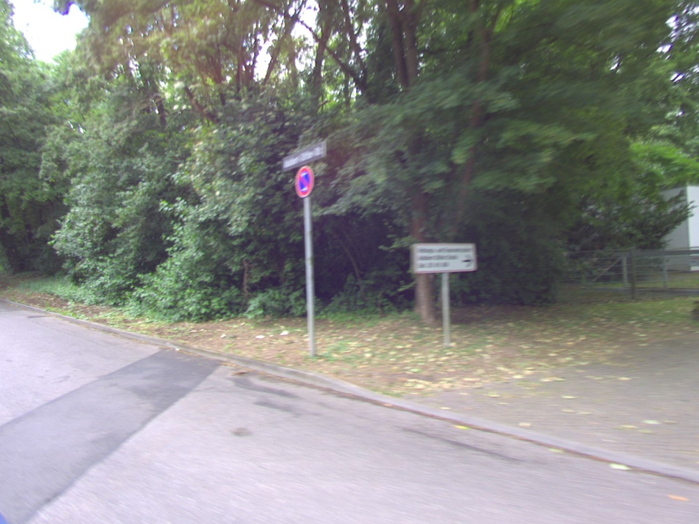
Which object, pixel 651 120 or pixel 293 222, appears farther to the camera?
pixel 293 222

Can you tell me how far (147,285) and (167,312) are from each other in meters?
2.20

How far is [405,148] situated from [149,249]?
30.7ft

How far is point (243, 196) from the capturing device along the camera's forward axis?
367 inches

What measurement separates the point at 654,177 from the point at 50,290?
20.5 metres

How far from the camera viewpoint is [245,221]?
9180mm

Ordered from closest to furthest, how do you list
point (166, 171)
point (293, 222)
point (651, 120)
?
point (651, 120), point (293, 222), point (166, 171)

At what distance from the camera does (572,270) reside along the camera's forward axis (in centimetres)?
1090

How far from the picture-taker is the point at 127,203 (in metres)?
13.5

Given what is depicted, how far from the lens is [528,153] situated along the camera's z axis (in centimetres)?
633

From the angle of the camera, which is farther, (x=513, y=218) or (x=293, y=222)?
(x=513, y=218)

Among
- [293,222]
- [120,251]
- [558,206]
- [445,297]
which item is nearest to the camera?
[445,297]

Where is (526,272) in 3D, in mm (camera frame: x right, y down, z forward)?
(4099, 236, 11079)

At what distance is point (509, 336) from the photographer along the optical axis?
7.83 m

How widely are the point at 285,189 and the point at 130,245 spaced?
5791 mm

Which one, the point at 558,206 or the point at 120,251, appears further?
the point at 120,251

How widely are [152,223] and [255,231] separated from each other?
5587mm

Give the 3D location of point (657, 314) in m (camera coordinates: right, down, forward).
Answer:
(6.29, 1.04, 9.83)

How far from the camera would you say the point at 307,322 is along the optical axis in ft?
32.4

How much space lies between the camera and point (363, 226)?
488 inches

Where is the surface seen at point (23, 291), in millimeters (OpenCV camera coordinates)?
(-14171, 1234, 20463)

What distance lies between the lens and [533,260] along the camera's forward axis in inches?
458

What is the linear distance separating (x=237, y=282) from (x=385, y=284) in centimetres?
413
